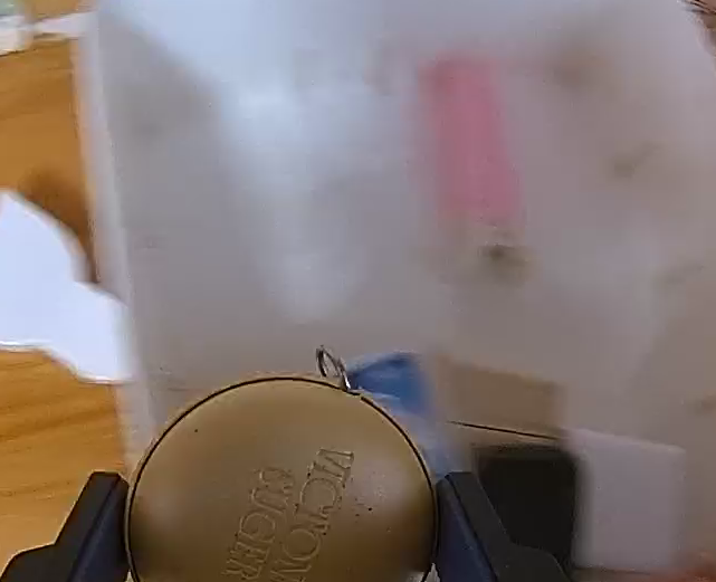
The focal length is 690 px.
Q: What's the distance to the spot at [368, 268] from the camera position? A rough figure will do. Say it as you would aloud.
A: two hundred eighty-four millimetres
Q: So how far is the spot at [699, 526] from the spot at [457, 365]? A rough figure will do. Say it as you would aloud.
A: one hundred thirty-five millimetres
Q: Give the 3D distance separating the spot at [230, 13] and the spot at [635, 389]. A rough figure will do. Say it as you would aloud.
A: two hundred thirty millimetres
Q: Camera distance of the spot at [699, 526]? A rough figure will do. Say it as you would aloud.
A: two hundred sixty-six millimetres
